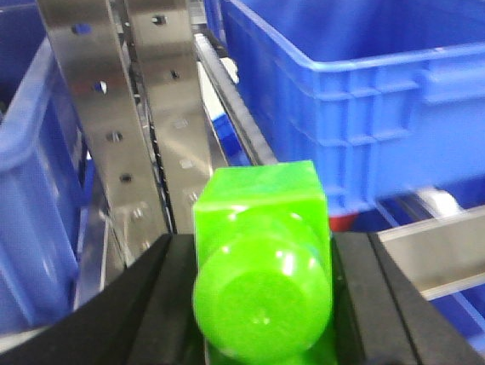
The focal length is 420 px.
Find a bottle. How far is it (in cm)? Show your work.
Pixel: (264, 292)
Edges: (199, 266), (330, 261)
Span in the image = √((330 − 199)² + (266 − 261)²) = 131 px
True span ≈ 2.8 cm
Depth = focal length × true span ÷ span in the image = 420 × 2.8 ÷ 131 = 9.0 cm
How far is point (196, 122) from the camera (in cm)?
40.2
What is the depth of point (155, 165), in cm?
41.8
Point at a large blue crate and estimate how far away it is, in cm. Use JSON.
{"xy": [403, 84], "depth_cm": 39.5}
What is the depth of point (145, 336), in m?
0.08
